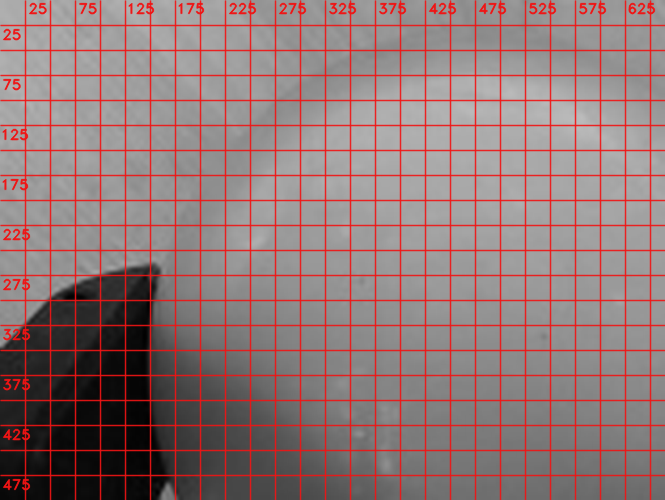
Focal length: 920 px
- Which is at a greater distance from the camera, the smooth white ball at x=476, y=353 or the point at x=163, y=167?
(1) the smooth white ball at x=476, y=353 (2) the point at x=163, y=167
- (2)
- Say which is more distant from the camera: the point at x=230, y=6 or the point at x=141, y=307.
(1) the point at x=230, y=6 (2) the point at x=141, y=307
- (1)
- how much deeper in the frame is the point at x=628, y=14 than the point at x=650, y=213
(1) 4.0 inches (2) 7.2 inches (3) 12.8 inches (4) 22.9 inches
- (1)
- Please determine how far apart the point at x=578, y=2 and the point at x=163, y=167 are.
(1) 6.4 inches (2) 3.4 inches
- (2)
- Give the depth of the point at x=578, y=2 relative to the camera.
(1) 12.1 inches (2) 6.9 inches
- (2)
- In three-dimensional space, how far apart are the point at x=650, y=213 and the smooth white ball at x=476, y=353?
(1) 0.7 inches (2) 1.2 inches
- (1)
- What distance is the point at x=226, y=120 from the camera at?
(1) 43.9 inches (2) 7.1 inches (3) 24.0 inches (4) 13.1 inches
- (2)
